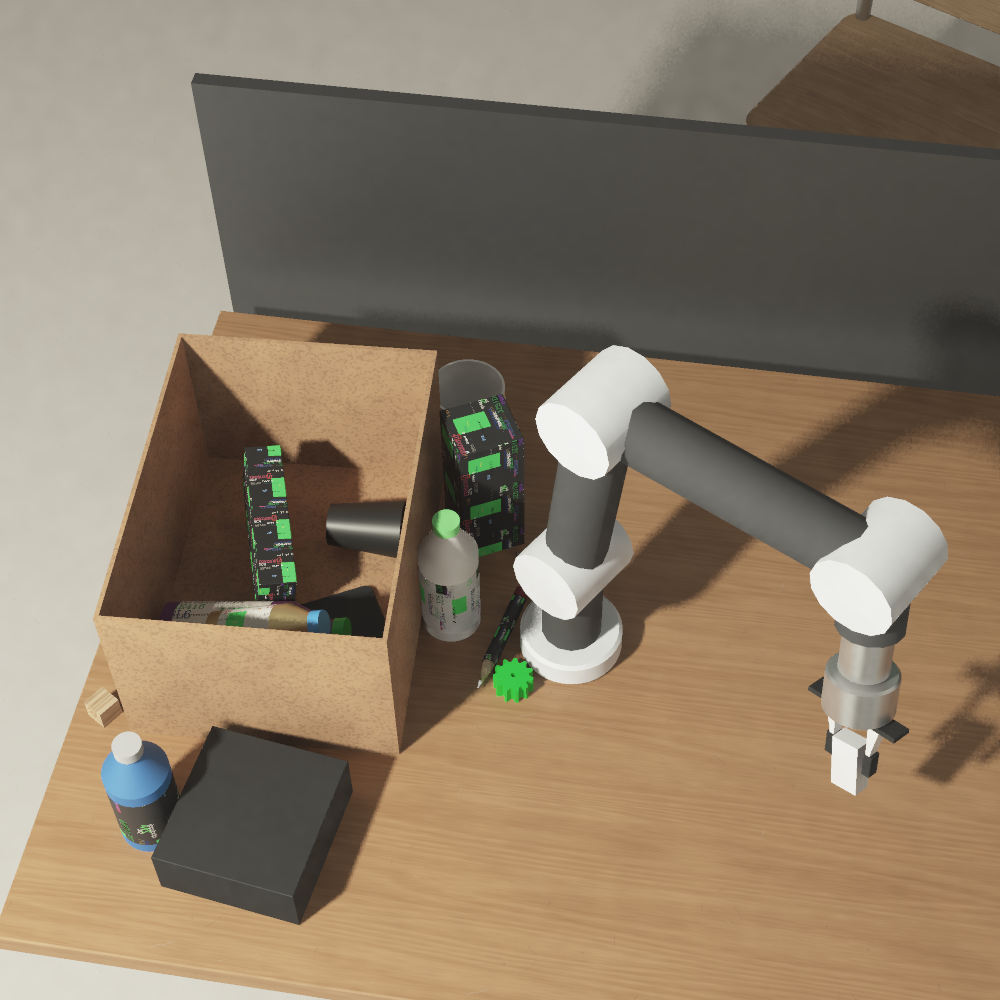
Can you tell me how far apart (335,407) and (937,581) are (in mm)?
738

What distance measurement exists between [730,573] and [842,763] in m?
0.37

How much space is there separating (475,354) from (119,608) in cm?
65.3

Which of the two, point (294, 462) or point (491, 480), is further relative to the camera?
point (294, 462)

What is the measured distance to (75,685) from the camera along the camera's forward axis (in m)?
2.99

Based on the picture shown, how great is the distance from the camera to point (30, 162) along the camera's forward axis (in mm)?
3822

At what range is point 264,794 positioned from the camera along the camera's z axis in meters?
1.83

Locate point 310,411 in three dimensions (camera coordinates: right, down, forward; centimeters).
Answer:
(-22.6, -10.6, 210.8)

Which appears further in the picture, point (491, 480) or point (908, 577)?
point (491, 480)

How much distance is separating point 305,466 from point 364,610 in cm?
23.9

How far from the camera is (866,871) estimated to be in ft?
6.04

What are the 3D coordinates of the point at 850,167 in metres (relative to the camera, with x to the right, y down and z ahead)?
(0.415, -0.393, 2.090)

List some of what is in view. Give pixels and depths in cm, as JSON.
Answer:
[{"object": "box", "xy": [268, 525], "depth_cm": 199.6}, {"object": "block", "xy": [848, 761], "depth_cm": 175.8}]

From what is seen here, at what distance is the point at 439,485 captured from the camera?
84.04 inches

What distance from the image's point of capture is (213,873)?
1777mm

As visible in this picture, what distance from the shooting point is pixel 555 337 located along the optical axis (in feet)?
7.87

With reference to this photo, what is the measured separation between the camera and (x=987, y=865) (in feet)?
6.04

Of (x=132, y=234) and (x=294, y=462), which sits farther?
(x=132, y=234)
